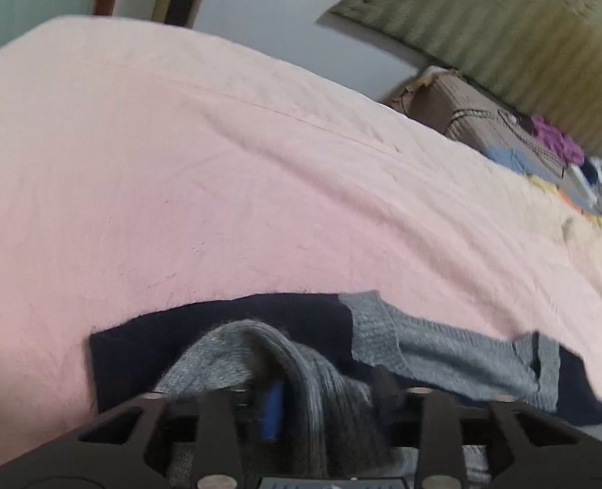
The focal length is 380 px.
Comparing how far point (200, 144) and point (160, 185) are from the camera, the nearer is point (160, 185).
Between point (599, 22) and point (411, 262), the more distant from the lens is point (599, 22).
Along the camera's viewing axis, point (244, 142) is 0.334 m out.
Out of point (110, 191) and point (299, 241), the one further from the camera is point (299, 241).
